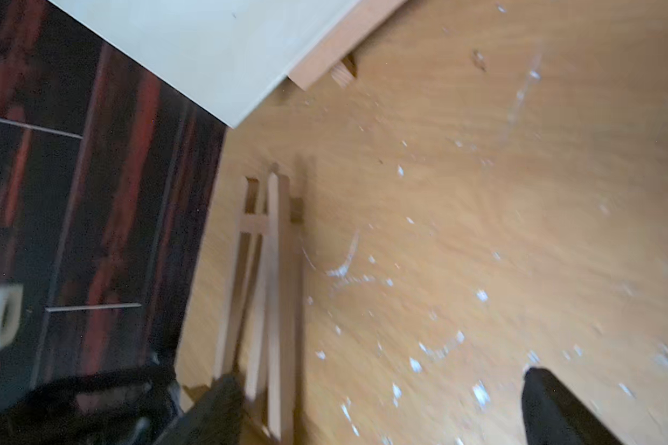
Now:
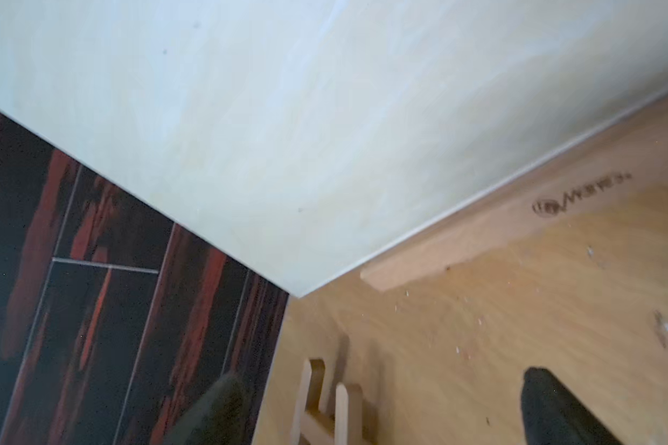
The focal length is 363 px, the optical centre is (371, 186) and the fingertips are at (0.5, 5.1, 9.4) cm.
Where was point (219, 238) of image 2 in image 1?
[157, 59]
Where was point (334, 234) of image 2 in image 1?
[264, 41]
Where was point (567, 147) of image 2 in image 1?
out of view
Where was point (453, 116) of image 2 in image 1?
out of view
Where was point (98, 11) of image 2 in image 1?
out of view
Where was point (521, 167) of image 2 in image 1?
out of view
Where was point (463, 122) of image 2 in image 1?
out of view
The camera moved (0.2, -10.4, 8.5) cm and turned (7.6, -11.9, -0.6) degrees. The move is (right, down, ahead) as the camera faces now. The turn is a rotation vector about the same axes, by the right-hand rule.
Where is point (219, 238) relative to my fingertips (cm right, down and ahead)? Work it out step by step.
Same point in image 1: (157, 59)
Lens distortion: small, but non-square pixels can throw off triangulation
Estimated depth ≈ 31.0 cm
Right of the camera ≈ -13.0 cm
Down from the camera ≈ 4.1 cm
Offset = (right, down, depth) − fingertips = (-13.0, 4.1, 31.0) − (0.5, 5.1, 9.4) = (-13.5, -1.0, 21.6) cm
If I closed now, would that point be between the fingertips? no
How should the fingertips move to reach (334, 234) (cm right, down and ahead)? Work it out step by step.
Same point in image 1: (264, 41)
Lens distortion: small, but non-square pixels can throw off triangulation
Estimated depth ≈ 25.1 cm
Right of the camera ≈ -2.5 cm
Down from the camera ≈ 3.1 cm
Offset = (right, down, depth) − fingertips = (-2.5, 3.1, 25.1) − (0.5, 5.1, 9.4) = (-3.0, -2.0, 15.7) cm
If I closed now, would that point be between the fingertips? no
